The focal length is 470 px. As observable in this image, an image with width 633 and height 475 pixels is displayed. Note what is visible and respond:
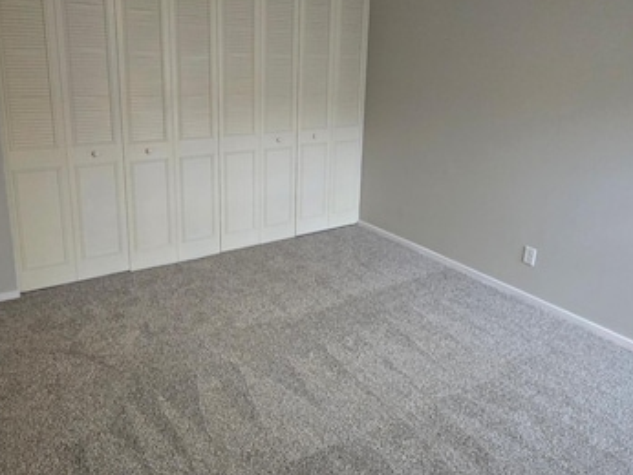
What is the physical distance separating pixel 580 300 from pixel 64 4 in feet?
12.3

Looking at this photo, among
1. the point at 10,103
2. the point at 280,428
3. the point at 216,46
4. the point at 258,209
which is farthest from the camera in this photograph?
the point at 258,209

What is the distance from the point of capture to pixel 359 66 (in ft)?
13.8

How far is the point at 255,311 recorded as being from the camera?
313cm

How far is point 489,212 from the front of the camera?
3511mm

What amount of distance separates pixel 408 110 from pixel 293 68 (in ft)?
3.42

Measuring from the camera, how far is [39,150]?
9.70 feet

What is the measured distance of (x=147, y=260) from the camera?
3.64 m

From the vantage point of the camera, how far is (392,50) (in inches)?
155

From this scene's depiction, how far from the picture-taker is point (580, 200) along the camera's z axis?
2.98 m

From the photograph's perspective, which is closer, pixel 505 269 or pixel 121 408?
pixel 121 408

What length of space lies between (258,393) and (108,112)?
2098 millimetres

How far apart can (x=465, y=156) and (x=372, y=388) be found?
6.35 feet

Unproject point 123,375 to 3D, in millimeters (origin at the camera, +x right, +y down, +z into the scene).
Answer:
(-980, 672, 2475)

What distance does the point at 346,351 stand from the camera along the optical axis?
9.09ft

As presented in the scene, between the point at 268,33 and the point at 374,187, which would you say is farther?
the point at 374,187

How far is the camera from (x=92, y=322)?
2.91 meters

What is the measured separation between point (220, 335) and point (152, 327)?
42 cm

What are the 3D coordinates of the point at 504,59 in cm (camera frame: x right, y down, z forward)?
(127, -123, 313)

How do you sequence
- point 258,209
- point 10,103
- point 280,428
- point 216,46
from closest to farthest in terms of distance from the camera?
point 280,428, point 10,103, point 216,46, point 258,209

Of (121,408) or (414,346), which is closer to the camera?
(121,408)

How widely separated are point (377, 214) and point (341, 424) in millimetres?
2551

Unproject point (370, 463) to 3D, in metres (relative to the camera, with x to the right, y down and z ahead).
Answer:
(0.21, 0.88, 2.07)
